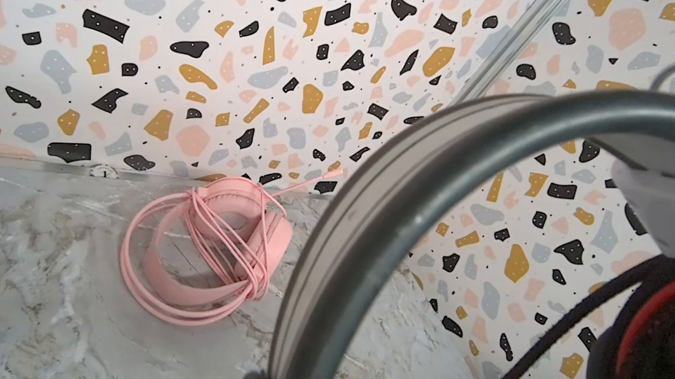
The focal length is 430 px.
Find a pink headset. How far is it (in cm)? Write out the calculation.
Pixel: (242, 246)
Edge pixels: (218, 180), (256, 300)
Span in pixels = √((256 - 218)² + (300 - 180)²) = 126 px
True span ≈ 16.1 cm
Depth = focal length × true span / span in pixels = 430 × 16.1 / 126 = 54.9 cm
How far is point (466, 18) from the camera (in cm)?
74.7
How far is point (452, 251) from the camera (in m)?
0.88
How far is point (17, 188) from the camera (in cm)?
53.3
